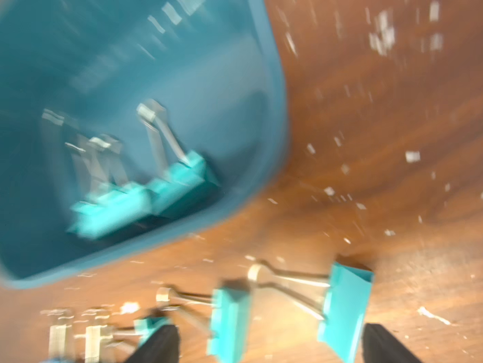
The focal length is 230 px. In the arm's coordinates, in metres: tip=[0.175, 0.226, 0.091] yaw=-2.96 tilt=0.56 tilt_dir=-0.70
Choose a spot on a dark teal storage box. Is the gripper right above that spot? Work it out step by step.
Dark teal storage box: pixel (10, 71)
Where the gripper would land: (302, 279)
Error right in the image ≈ -0.225 m
Error up in the image ≈ 0.147 m
Image right, in the arm's axes = (cos(yaw), sin(yaw)) = (cos(-2.96), sin(-2.96)) = (-0.984, -0.181)
Image up, in the arm's axes = (-sin(yaw), cos(yaw)) = (0.181, -0.984)
Move = error right × image right + error up × image up = -0.225 × (-0.984, -0.181) + 0.147 × (0.181, -0.984) = (0.248, -0.104) m
Goal = tip + move = (0.175, 0.226) + (0.248, -0.104) = (0.423, 0.122) m
Distance to move = √(0.248² + (-0.104)²) = 0.269 m
Lined up (within 0.02 m)? 0.269 ≥ 0.02, so no
